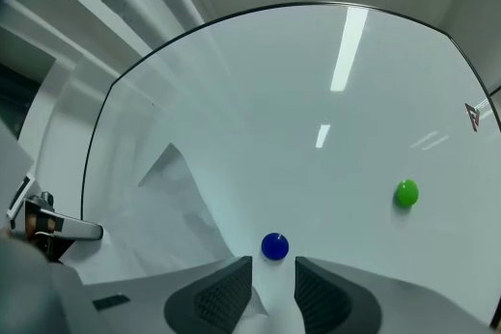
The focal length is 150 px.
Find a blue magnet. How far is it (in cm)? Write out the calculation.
Location: (274, 246)
Opposite edges: (262, 247), (288, 247)
Size in the image = 288 - 262 = 26 px
Real size ≈ 2.8 cm
Distance from the camera = focal length × real size / size in the image = 150 × 2.8 / 26 = 16.2 cm
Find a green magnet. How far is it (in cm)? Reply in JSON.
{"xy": [405, 192], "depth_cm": 13.0}
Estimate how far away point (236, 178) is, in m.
0.173
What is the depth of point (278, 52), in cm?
19.2
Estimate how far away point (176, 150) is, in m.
0.198
